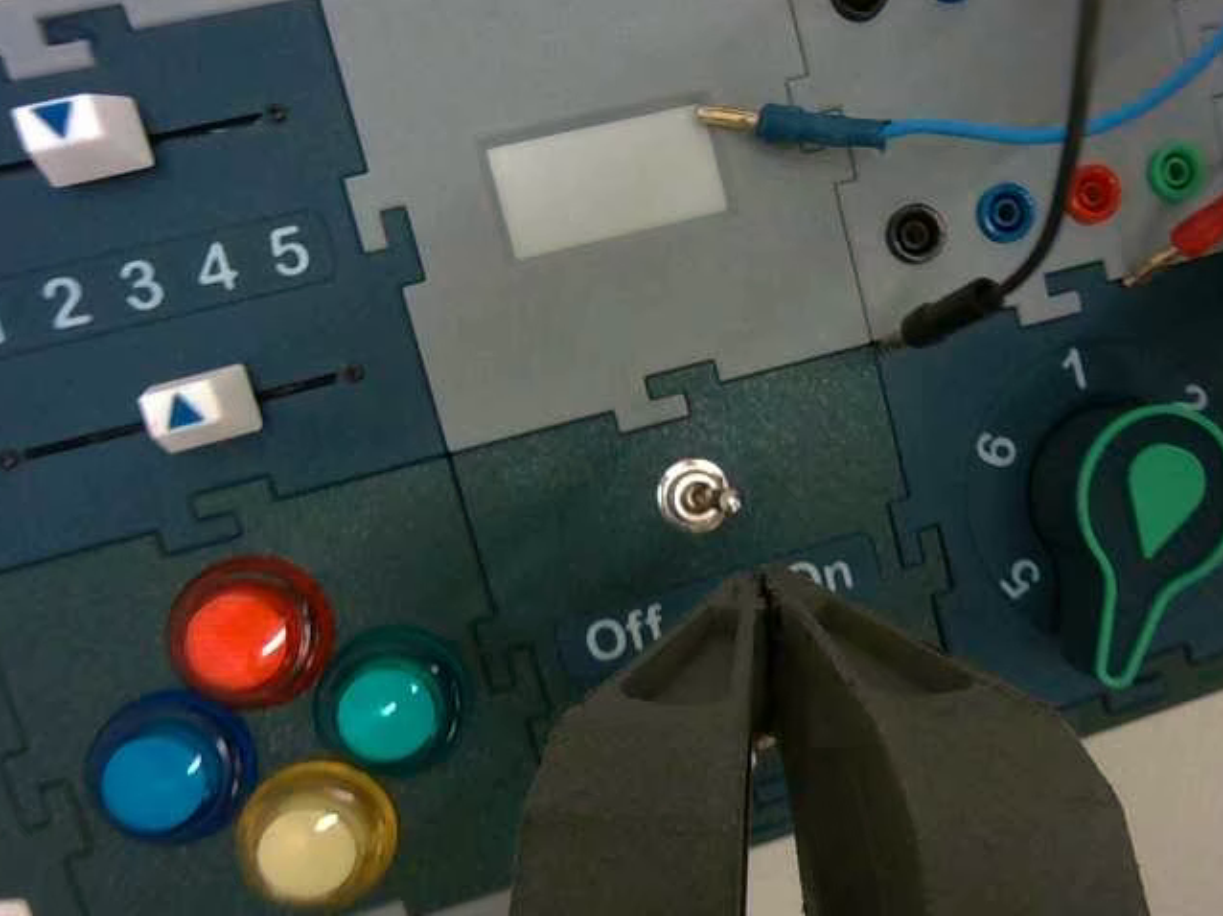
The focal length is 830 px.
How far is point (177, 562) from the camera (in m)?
0.174
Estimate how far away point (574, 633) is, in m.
0.188
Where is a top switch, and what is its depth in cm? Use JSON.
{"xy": [83, 138], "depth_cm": 15.3}
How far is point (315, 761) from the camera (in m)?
0.181
